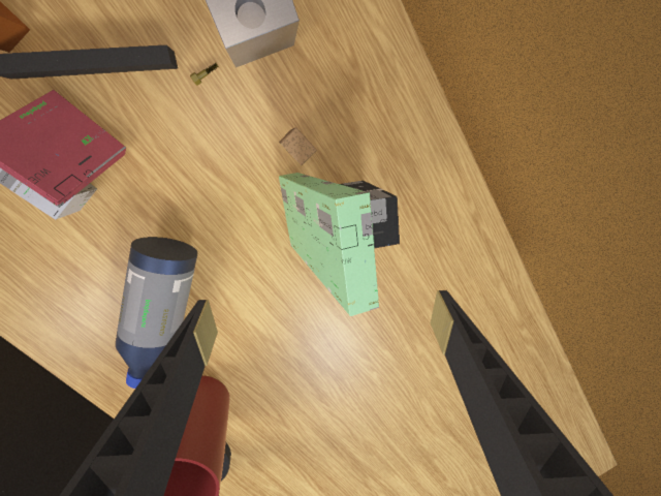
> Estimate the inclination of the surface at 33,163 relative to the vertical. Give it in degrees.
~48 deg
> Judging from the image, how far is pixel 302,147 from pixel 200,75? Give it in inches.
~5.5 in
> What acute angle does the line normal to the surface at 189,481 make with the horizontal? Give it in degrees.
~2 deg
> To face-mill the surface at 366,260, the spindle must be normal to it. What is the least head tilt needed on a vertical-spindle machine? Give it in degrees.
~10 deg
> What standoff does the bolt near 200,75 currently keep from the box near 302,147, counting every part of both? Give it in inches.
~3.4 in
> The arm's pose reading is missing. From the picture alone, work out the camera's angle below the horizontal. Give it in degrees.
~69 deg
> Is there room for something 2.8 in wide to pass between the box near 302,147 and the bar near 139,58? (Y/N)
Y
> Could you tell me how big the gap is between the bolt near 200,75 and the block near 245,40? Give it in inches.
~0.6 in
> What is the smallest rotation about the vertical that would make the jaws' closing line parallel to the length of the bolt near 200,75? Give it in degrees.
~30 deg
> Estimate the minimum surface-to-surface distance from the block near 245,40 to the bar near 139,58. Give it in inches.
~1.9 in
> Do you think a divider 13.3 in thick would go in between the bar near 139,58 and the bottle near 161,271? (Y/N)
N
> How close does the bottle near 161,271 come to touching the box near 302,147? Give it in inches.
~5.6 in
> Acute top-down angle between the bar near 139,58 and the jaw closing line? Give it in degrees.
~3 deg
